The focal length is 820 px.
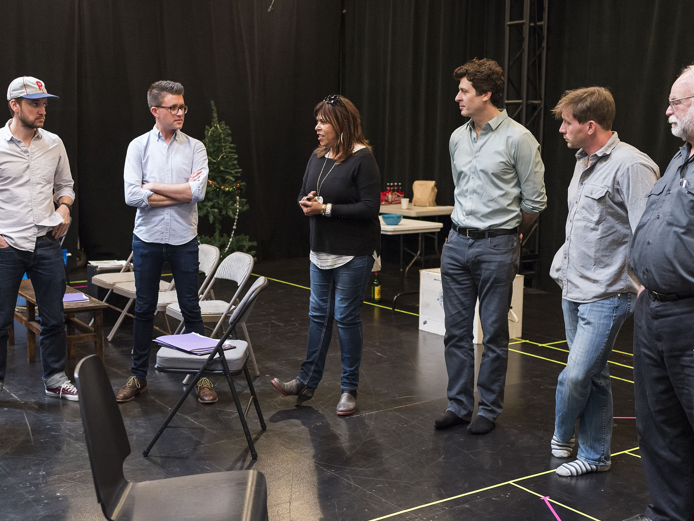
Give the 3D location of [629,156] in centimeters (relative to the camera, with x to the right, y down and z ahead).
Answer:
(112, -41, 331)

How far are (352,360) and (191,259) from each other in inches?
40.6

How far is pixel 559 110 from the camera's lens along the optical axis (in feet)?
11.5

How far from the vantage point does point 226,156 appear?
8.96 m

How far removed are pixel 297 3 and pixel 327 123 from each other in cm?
711

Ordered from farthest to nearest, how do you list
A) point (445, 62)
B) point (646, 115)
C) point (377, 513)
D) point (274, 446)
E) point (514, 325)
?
point (445, 62) > point (646, 115) > point (514, 325) > point (274, 446) > point (377, 513)

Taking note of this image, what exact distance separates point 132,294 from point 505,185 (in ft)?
9.14

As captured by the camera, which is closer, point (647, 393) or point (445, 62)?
point (647, 393)

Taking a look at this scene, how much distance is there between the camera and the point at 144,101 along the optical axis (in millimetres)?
9569

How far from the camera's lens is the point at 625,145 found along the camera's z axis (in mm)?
3376

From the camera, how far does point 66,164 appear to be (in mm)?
4509

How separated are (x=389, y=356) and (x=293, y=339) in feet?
2.73

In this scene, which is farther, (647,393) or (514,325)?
(514,325)

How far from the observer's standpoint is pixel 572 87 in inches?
325

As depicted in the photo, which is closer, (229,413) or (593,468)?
(593,468)

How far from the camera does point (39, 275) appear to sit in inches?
170

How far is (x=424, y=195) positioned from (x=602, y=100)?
234 inches

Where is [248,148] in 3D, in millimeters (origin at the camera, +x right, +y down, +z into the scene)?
(-1261, -1438, 10536)

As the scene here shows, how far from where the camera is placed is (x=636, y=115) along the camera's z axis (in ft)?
25.2

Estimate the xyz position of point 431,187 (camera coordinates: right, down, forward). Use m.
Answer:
(0.94, -0.83, 9.31)

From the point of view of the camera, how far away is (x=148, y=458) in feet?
12.1

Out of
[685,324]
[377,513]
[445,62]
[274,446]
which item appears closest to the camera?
[685,324]

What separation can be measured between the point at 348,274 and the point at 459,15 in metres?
6.15
